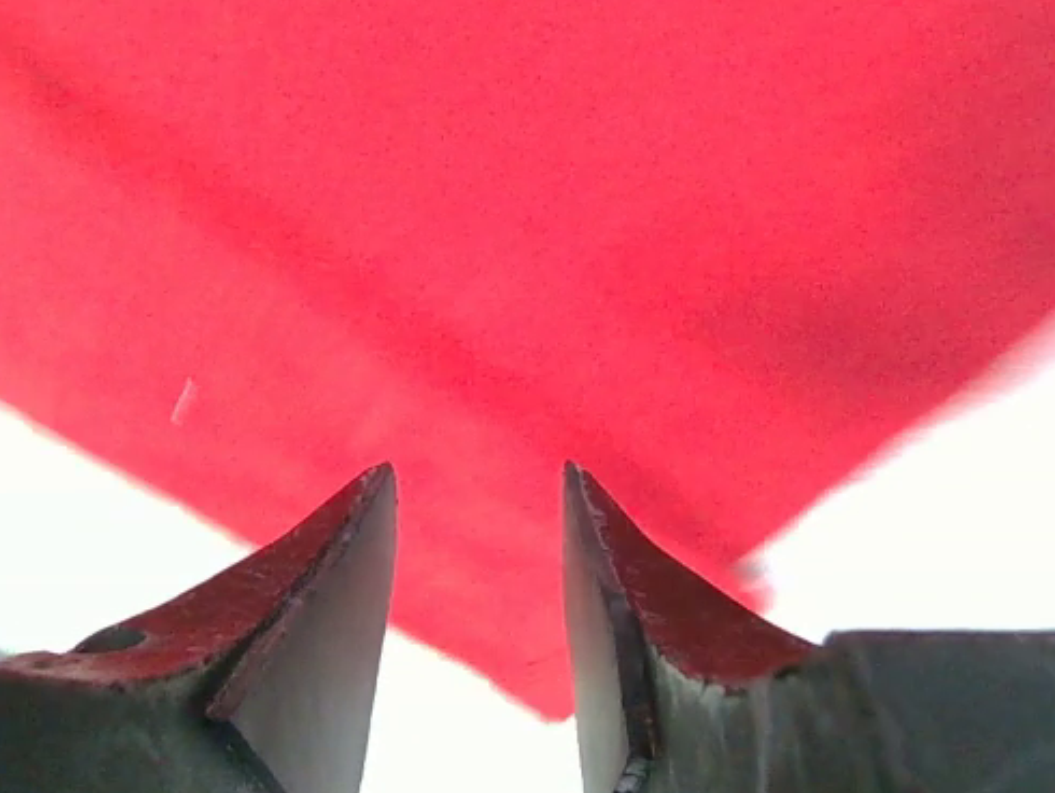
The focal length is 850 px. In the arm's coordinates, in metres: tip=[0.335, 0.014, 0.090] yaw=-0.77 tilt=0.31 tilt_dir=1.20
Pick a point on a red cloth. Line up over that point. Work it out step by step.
Red cloth: pixel (285, 179)
Where the gripper would land: (523, 288)
Gap right in the picture: about -0.058 m
Gap up in the picture: about 0.026 m
Picture right, in the arm's axes = (cos(yaw), sin(yaw)) = (cos(-0.77), sin(-0.77)) = (0.718, -0.696)
Picture up, in the arm's axes = (-sin(yaw), cos(yaw)) = (0.696, 0.718)
Move = gap right * picture right + gap up * picture up = -0.058 * (0.718, -0.696) + 0.026 * (0.696, 0.718) = (-0.024, 0.059) m
Goal = tip + move = (0.335, 0.014) + (-0.024, 0.059) = (0.311, 0.073) m
Distance to move = sqrt((-0.024)^2 + 0.059^2) = 0.064 m
Already lined up (within 0.02 m)? 0.064 >= 0.02, so no
